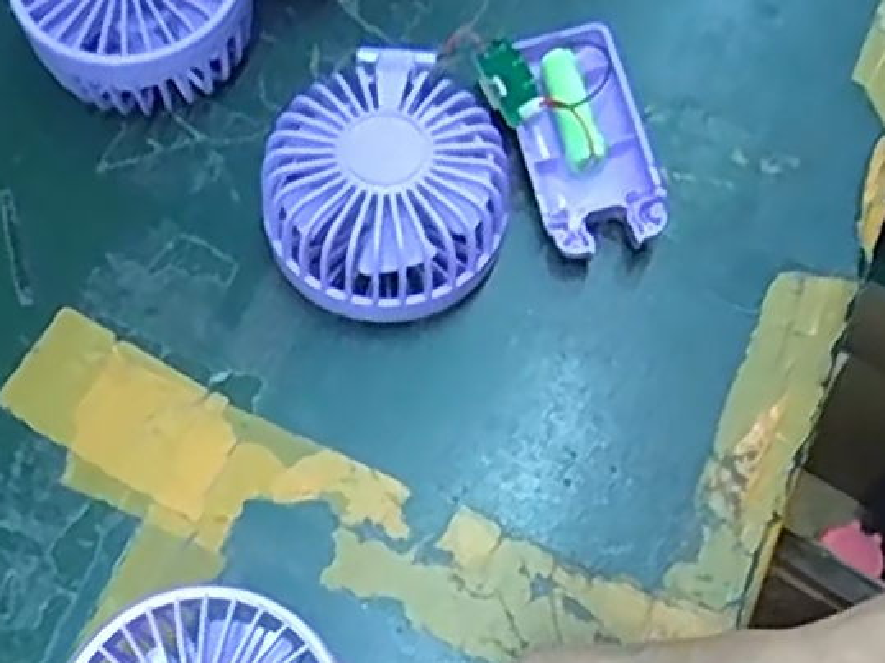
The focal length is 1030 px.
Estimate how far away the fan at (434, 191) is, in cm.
37.4
